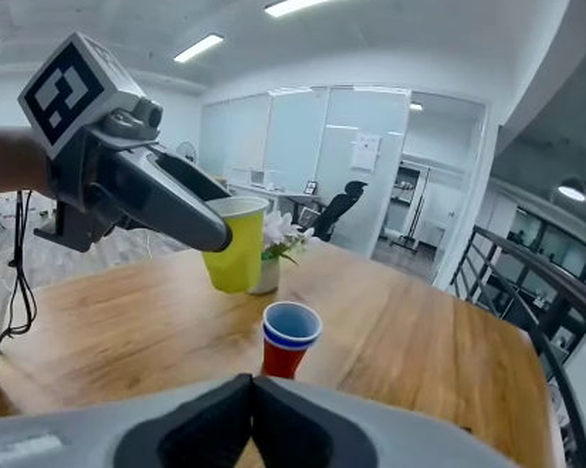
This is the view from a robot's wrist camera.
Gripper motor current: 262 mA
Q: Let me know the depth of point column 322, row 97. Reply in plain English.
A: It's 3.157 metres away.
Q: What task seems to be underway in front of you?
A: Cups are being picked up and stacked on a wooden table.
Q: Are the camera and the yellow cup at column 239, row 246 separated by more than 0.09 metres? Yes or no?
A: yes
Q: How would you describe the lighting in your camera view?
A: Bright, with white ceiling lights
Q: Are the camera and point column 131, row 254 more than 3 metres apart? Yes or no?
A: no
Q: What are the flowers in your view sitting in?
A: The flowers are in a small whitish pot on the table.
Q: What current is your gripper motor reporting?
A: My gripper motor is reporting 262 mA.
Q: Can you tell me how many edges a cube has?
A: A cube has 12 edges.
Q: Is the distance from the camera to point column 141, row 210 smaller than the distance from the camera to the red cup at column 288, row 338? Yes or no?
A: yes
